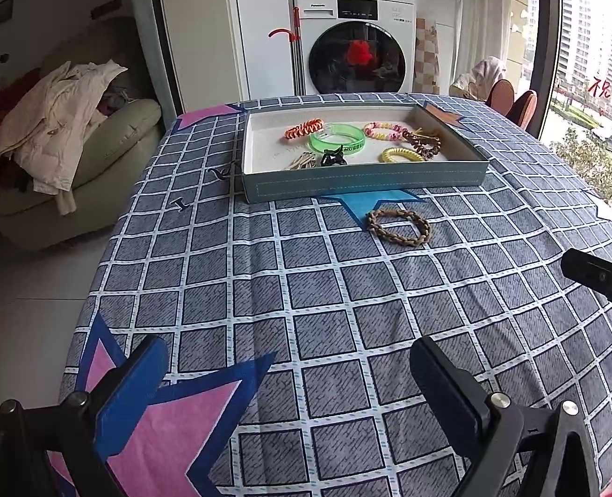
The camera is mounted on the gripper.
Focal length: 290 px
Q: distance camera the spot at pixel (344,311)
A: Its depth is about 20.2 cm.
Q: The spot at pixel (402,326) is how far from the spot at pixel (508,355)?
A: Around 8.9 cm, point to point.
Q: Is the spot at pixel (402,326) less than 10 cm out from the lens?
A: No
